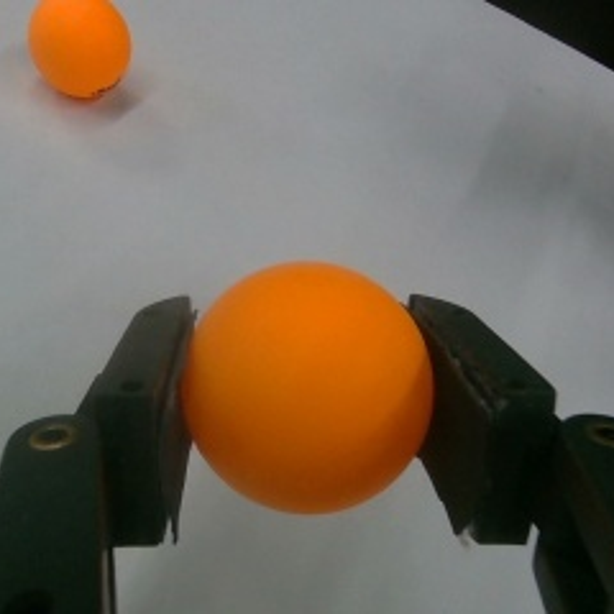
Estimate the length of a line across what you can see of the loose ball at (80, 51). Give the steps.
Physical span ≈ 3.9 cm
Opposite edges: (29, 51), (131, 51)
Apparent span = 131 - 29 = 102 px
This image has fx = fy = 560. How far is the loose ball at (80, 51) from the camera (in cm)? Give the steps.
Depth = focal length × physical span / apparent span = 560 × 3.9 / 102 = 21.4 cm
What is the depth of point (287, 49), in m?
0.299
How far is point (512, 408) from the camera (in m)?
0.061
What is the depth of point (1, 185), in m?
0.199
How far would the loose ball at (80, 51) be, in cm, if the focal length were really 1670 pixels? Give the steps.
Depth = focal length × physical span / apparent span = 1670 × 3.9 / 102 = 63.9 cm
